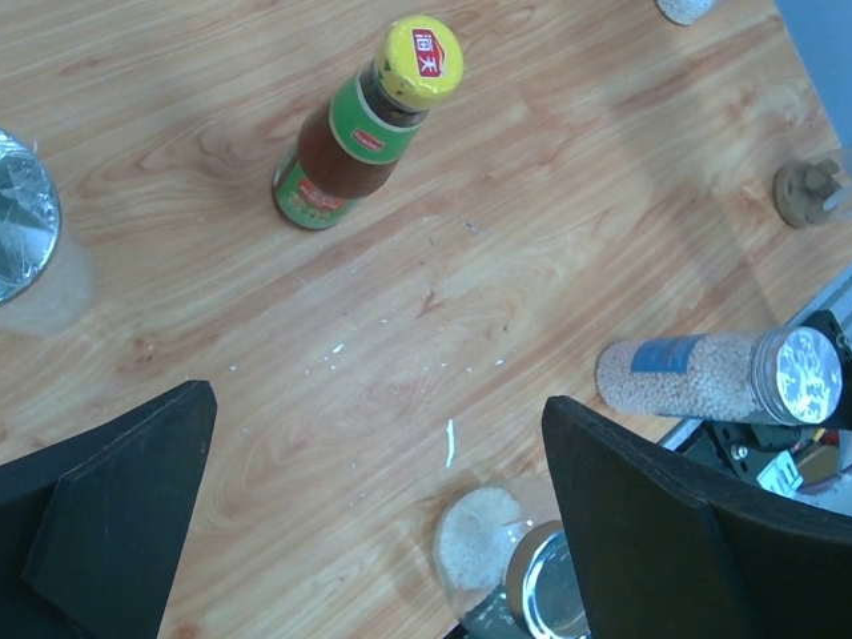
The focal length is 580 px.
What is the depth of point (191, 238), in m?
0.362
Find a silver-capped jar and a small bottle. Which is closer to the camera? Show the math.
Silver-capped jar: pixel (750, 378), depth ≈ 34.0 cm
Small bottle: pixel (361, 127), depth ≈ 25.0 cm
Depths: 25.0 < 34.0
Answer: small bottle
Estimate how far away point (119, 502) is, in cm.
9.7
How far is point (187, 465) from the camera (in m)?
0.130
